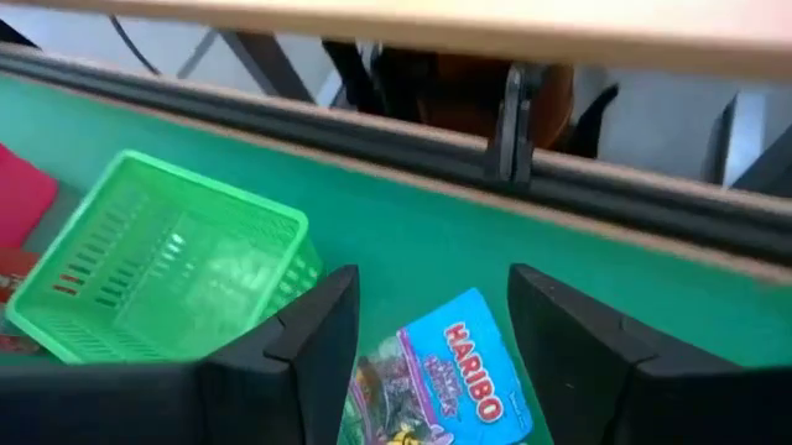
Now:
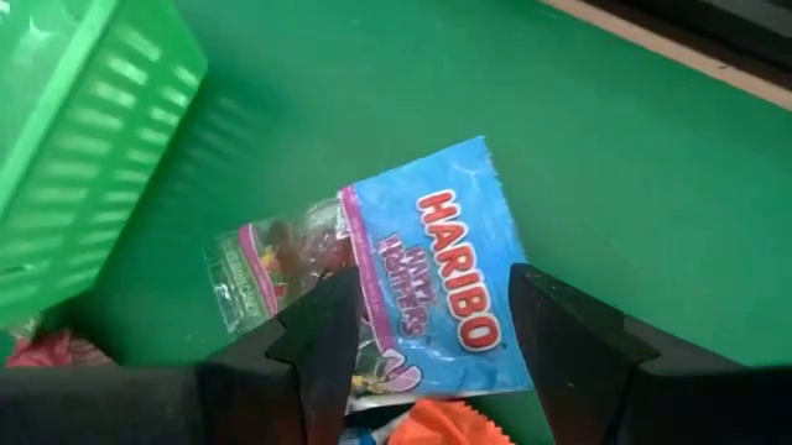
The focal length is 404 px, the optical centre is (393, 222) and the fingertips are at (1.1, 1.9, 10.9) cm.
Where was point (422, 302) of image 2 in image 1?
[453, 394]
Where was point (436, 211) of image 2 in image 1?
[455, 336]
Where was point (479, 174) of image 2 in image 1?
[478, 311]
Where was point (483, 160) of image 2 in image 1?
[479, 302]
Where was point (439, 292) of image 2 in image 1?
[463, 386]
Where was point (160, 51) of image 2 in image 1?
[304, 263]
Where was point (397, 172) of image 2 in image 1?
[430, 315]
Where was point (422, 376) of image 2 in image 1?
[454, 438]
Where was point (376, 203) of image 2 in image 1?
[419, 335]
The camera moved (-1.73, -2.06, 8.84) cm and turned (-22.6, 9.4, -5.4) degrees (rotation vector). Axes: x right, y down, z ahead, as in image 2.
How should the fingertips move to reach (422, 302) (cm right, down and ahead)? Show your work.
In image 1: (453, 394)
Lens distortion: small
Corrected for the turn = (453, 394) rotated by (22.6, -9.4, 5.4) degrees = (376, 226)
Parallax in y = 226 - 302 = -76 px
Pixels from centre = 226 - 222 = 4 px
Depth = (focal length · move down - pixels from centre · move ahead) / parallax = (404 · (-2.06) - 4 · 8.84) / (-76) = (-832.24 - 35.36) / (-76) = -867.6 / (-76) = 11.4 cm
Right of the camera = (x - centre x) · depth / focal length = (422 - 393) · 11.4 / 404 = 0.8 cm
Down from the camera = (y - centre y) · depth / focal length = (302 - 222) · 11.4 / 404 = 2.3 cm
Offset = (right, down, depth) - fingertips = (0.8, 2.3, 11.4) - (1.1, 1.9, 10.9) = (-0.3, 0.4, 0.5) cm
Would the fingertips close on that exact spot? yes
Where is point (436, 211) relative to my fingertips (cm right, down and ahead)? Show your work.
In image 1: (455, 336)
Lens distortion: small
Corrected for the turn = (455, 336) rotated by (22.6, -9.4, 5.4) degrees = (383, 175)
Parallax in x = 383 - 436 = -53 px
Pixels from centre = 383 - 393 = -10 px
Depth = (focal length · move right - pixels from centre · move ahead) / parallax = (404 · (-1.73) - (-10) · 8.84) / (-53) = (-698.92 - (-88.4)) / (-53) = -610.52 / (-53) = 11.5 cm
Right of the camera = (x - centre x) · depth / focal length = (436 - 393) · 11.5 / 404 = 1.2 cm
Down from the camera = (y - centre y) · depth / focal length = (211 - 222) · 11.5 / 404 = -0.3 cm
Offset = (right, down, depth) - fingertips = (1.2, -0.3, 11.5) - (1.1, 1.9, 10.9) = (0.1, -2.2, 0.6) cm
Would the fingertips close on that exact spot? no
